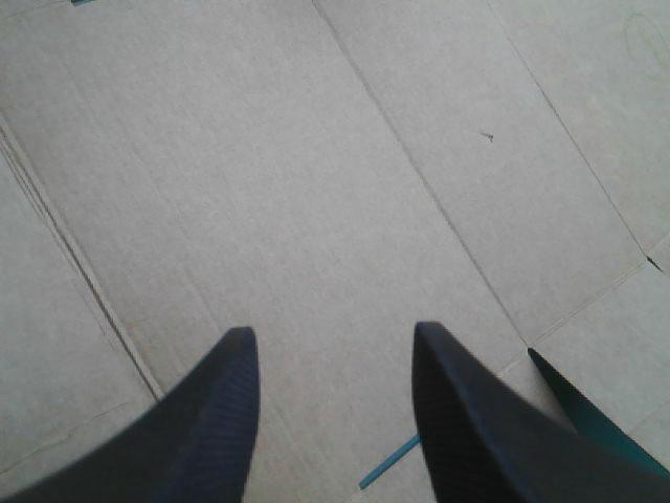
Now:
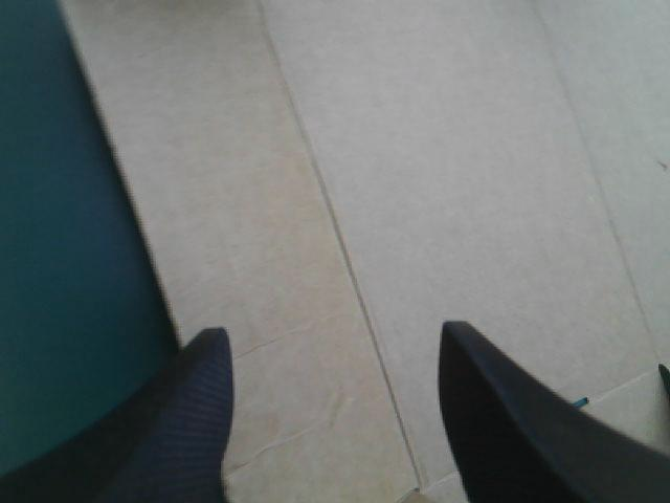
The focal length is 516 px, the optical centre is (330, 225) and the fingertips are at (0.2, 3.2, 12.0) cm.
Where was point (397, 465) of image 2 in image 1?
out of view
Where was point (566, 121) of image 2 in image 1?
[370, 115]
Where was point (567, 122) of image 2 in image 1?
[372, 116]
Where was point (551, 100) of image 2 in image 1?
[348, 97]
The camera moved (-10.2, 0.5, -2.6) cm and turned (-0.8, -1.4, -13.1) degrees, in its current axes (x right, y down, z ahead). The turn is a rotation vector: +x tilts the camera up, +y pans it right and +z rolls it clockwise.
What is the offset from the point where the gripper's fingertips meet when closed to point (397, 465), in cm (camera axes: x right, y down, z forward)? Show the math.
In image 1: out of view, so can't triangulate
Depth by eye ≈ 25.9 cm
Right of the camera ≈ 3.3 cm
Down from the camera ≈ 11.9 cm
From the fingertips = (right, down, depth) - fingertips = (3.3, 11.9, 25.9) - (0.2, 3.2, 12.0) = (3.1, 8.7, 13.9) cm
Between the fingers? no
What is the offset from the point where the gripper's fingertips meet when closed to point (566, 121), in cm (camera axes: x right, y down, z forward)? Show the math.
In image 1: (370, 115)
Lens distortion: small
Without the rotation = (370, 115) rotated by (0.8, 1.4, 13.1) degrees = (408, 121)
Shift in x = 408 - 566 = -158 px
Pixels from centre = 408 - 330 = 78 px
Depth = (focal length · move right - pixels from centre · move ahead) / shift = (516 · (-10.2) - 78 · (-2.6)) / (-158) = (-5263.2 - (-202.8)) / (-158) = -5060.4 / (-158) = 32.0 cm
Right of the camera = (x - centre x) · depth / focal length = (566 - 330) · 32.0 / 516 = 14.6 cm
Down from the camera = (y - centre y) · depth / focal length = (121 - 225) · 32.0 / 516 = -6.4 cm
From the fingertips = (right, down, depth) - fingertips = (14.6, -6.4, 32.0) - (0.2, 3.2, 12.0) = (14.4, -9.6, 20.0) cm
Between the fingers? no
